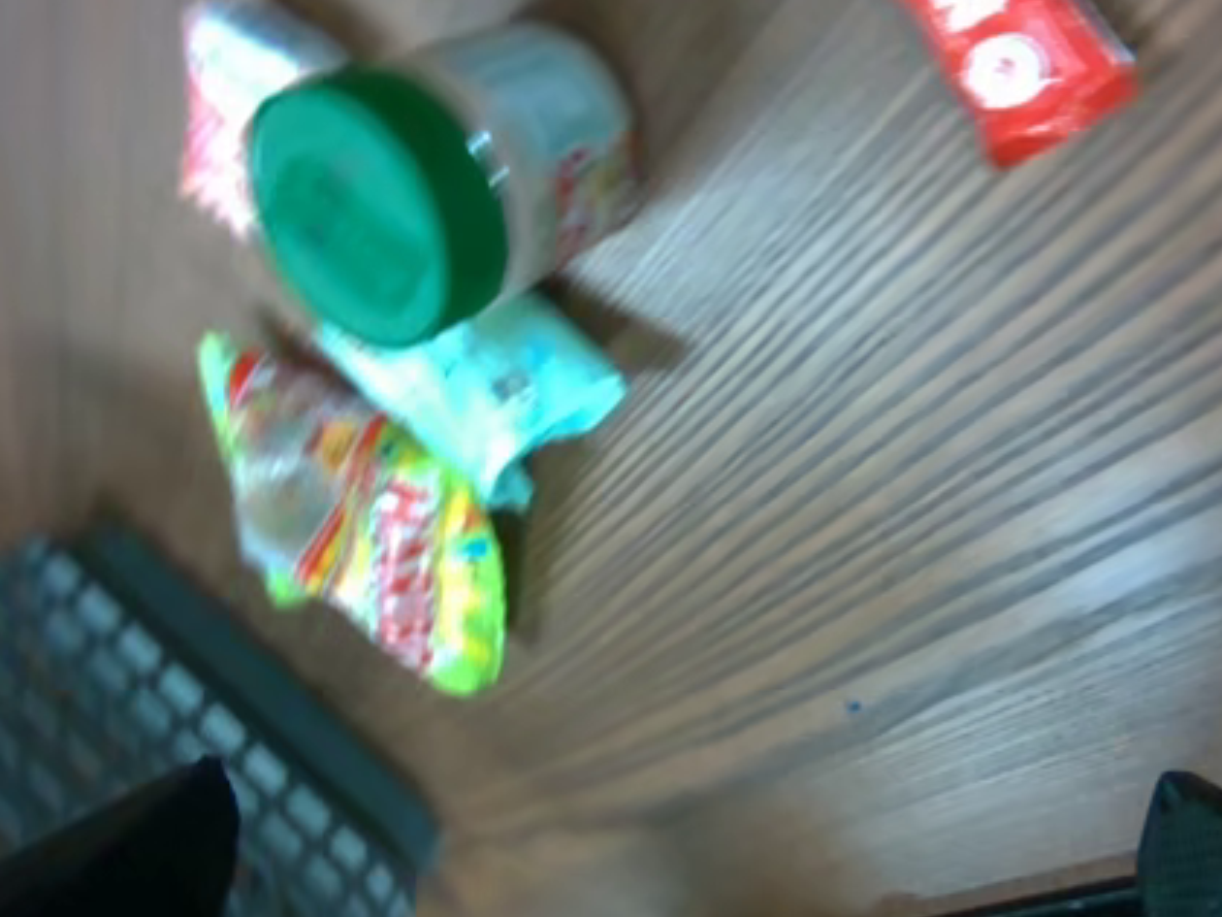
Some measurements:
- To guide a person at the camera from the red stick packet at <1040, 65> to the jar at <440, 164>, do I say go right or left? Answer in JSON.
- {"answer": "left"}
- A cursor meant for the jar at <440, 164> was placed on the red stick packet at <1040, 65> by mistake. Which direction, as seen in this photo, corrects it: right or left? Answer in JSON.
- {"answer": "left"}
